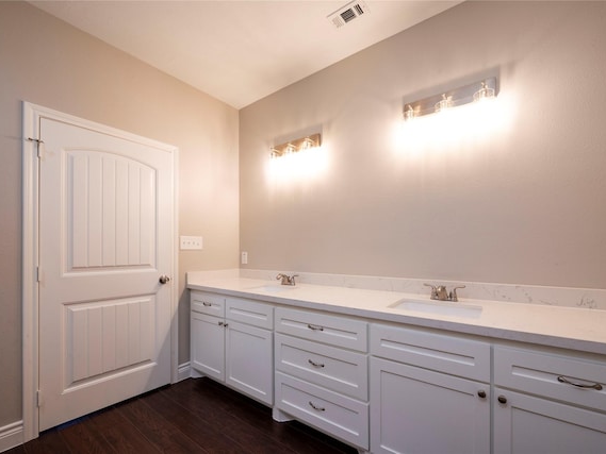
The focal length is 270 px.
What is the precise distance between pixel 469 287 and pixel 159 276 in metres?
2.35

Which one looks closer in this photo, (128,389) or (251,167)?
(128,389)

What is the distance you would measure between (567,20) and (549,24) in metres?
0.07

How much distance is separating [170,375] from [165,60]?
269cm

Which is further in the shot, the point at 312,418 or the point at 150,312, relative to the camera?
the point at 150,312

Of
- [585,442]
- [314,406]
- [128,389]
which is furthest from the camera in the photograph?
[128,389]

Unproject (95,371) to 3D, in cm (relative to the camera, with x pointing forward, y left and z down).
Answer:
(195, 146, 102)

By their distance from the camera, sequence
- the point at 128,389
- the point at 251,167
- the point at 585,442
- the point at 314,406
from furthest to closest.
the point at 251,167, the point at 128,389, the point at 314,406, the point at 585,442

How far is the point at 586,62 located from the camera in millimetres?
1328

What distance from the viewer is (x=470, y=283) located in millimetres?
1608

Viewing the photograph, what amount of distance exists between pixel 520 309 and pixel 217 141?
9.25 feet

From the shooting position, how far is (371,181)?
79.8 inches

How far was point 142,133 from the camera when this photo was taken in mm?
2268

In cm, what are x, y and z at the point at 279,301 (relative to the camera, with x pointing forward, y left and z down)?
(177, 15, 49)

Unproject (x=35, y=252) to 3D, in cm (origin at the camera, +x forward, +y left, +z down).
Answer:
(174, 167, 16)

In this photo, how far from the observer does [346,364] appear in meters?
1.48

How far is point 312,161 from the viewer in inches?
93.7

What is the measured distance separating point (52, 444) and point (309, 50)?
3158 millimetres

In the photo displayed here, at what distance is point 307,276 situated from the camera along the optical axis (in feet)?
7.75

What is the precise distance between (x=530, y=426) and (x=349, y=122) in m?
2.05

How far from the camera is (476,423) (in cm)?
111

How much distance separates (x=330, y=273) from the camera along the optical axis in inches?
87.6

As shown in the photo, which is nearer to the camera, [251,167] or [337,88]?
[337,88]
